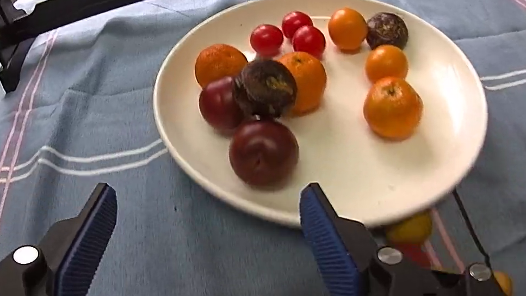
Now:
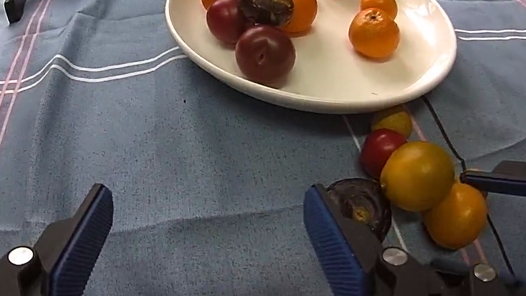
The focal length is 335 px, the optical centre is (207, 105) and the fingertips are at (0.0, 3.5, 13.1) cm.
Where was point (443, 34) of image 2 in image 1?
[472, 96]
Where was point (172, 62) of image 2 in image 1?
[165, 153]
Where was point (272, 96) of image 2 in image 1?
[270, 215]
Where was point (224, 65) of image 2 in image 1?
[218, 164]
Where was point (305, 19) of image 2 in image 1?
[312, 96]
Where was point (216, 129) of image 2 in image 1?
[210, 241]
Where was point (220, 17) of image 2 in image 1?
[213, 104]
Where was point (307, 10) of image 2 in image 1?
[314, 85]
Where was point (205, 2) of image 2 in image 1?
[200, 80]
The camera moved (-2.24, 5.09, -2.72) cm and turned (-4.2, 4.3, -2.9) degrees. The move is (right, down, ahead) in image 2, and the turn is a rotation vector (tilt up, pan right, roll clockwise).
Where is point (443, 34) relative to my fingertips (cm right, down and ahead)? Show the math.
Same point in image 1: (472, 96)
Lens distortion: too large to triangulate
Depth by eye ≈ 23.1 cm
Right of the camera ≈ 20.3 cm
Down from the camera ≈ -6.2 cm
From the fingertips = (right, down, depth) - fingertips = (20.3, -6.2, 23.1) - (0.0, 3.5, 13.1) = (20.3, -9.7, 10.0) cm
Between the fingers? no
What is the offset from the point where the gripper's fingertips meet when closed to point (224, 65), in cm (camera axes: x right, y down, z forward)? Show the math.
Same point in image 1: (218, 164)
Lens distortion: small
Corrected for the turn = (218, 164) rotated by (4.2, -4.3, 2.9) degrees = (191, 139)
Shift in y = 139 - 65 = 74 px
Pixels from centre = 139 - 105 = 34 px
Depth = (focal length · move down - pixels from centre · move ahead) / shift = (335 · 5.09 - 34 · (-2.72)) / 74 = (1705.15 - (-92.48)) / 74 = 1797.63 / 74 = 24.3 cm
Right of the camera = (x - centre x) · depth / focal length = (224 - 207) · 24.3 / 335 = 1.2 cm
Down from the camera = (y - centre y) · depth / focal length = (65 - 105) · 24.3 / 335 = -2.9 cm
From the fingertips = (right, down, depth) - fingertips = (1.2, -2.9, 24.3) - (0.0, 3.5, 13.1) = (1.2, -6.4, 11.2) cm
Between the fingers? no
